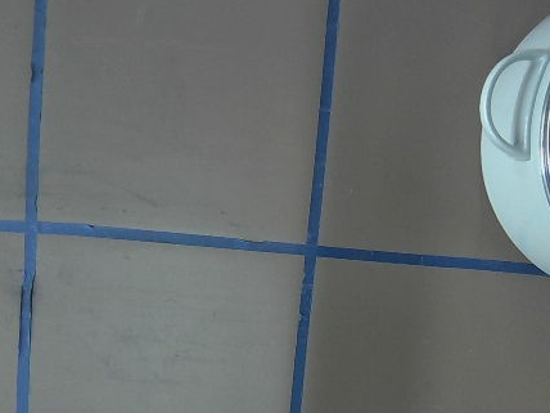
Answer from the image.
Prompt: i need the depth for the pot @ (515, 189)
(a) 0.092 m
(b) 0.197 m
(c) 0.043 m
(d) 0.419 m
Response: (d) 0.419 m

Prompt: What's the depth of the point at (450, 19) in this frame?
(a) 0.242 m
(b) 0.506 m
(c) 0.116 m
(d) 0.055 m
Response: (b) 0.506 m

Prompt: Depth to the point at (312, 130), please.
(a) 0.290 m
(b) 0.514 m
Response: (b) 0.514 m

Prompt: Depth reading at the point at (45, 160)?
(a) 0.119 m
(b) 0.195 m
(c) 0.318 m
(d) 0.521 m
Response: (d) 0.521 m

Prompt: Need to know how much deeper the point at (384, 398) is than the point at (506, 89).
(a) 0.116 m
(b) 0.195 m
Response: (a) 0.116 m

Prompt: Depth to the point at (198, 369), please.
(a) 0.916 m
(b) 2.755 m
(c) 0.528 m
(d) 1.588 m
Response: (c) 0.528 m

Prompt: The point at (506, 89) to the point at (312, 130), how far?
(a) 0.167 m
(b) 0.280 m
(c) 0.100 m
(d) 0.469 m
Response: (a) 0.167 m

